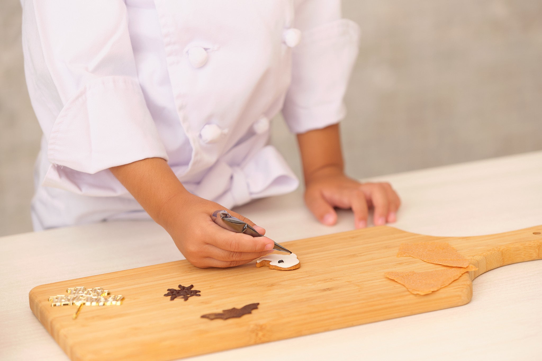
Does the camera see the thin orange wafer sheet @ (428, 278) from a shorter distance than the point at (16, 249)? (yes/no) yes
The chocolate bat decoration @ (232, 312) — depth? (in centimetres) Approximately 81.1 centimetres.
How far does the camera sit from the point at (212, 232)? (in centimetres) 89.1 centimetres.
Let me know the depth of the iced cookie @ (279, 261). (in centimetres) Depth: 92.0 centimetres.
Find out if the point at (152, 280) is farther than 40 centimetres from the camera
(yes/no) yes
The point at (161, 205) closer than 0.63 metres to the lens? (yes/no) no
